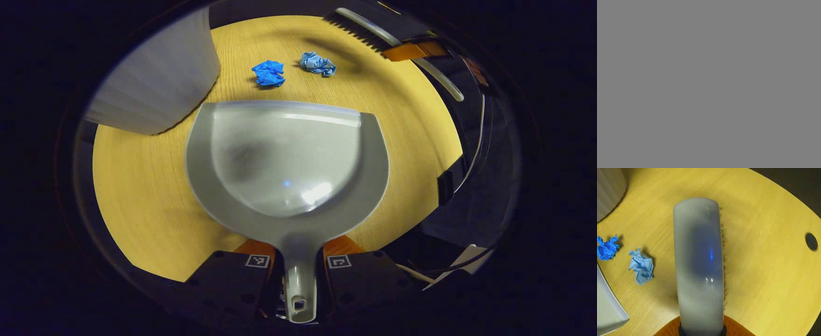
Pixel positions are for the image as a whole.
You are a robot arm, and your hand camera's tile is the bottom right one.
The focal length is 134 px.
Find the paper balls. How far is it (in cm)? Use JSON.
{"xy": [607, 248], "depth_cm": 19.8}
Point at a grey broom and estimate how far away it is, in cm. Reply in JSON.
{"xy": [699, 263], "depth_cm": 9.7}
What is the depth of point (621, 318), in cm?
19.8
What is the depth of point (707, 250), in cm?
9.7
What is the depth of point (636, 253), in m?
0.199
